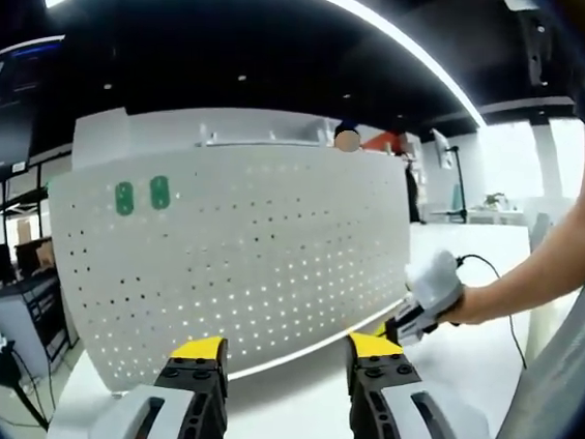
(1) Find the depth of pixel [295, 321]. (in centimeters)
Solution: 35.0 cm
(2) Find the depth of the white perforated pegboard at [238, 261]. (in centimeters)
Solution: 30.5 cm
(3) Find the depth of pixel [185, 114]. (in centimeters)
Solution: 245.7 cm
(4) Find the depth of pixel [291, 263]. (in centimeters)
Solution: 34.6 cm
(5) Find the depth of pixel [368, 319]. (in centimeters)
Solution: 43.9 cm
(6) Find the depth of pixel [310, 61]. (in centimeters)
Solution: 216.3 cm
